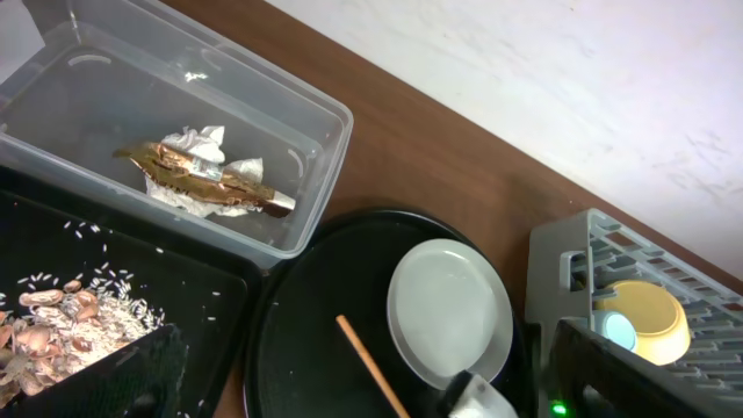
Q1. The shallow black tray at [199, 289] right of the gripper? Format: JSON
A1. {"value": false}

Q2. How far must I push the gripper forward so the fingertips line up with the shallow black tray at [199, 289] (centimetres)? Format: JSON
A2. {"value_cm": 23}

